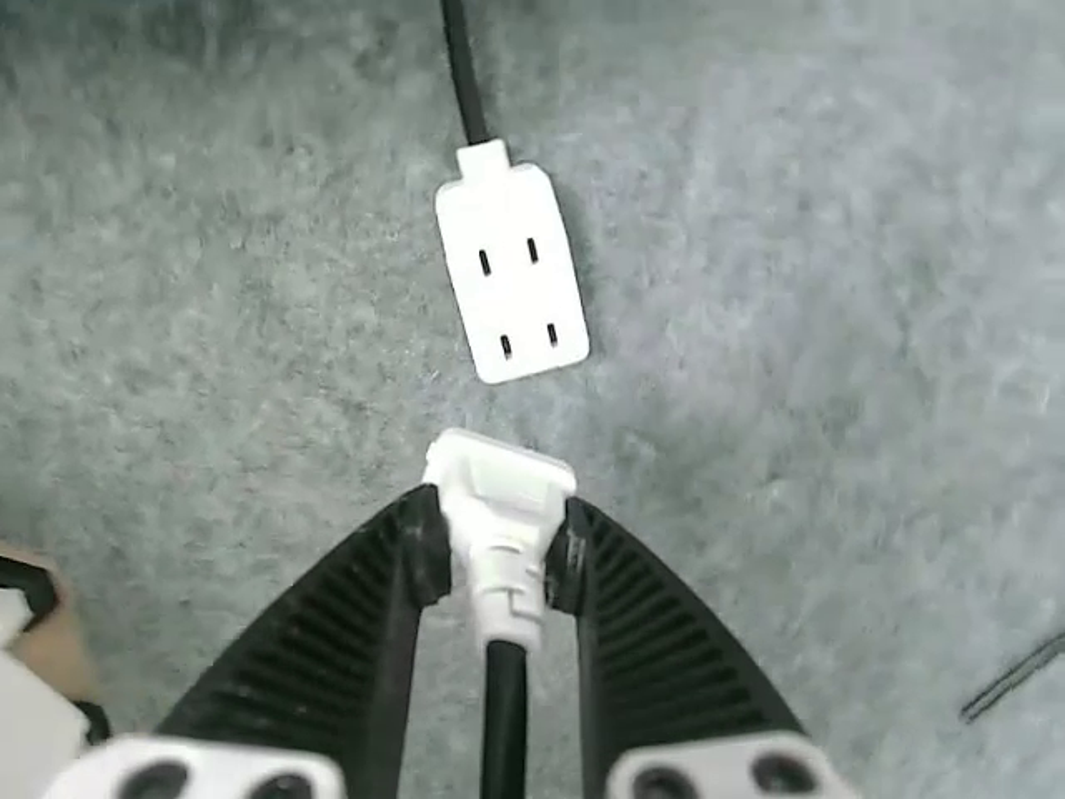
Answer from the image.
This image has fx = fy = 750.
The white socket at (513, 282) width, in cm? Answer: I'd say 3.1 centimeters.
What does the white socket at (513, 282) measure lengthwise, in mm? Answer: About 58 millimeters, I think.
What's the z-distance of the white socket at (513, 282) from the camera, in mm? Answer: About 187 millimeters.
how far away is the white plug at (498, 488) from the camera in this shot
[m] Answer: The camera is 0.129 meters from the white plug at (498, 488).
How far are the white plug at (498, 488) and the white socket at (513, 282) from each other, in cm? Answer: It comes to 7.3 centimeters.
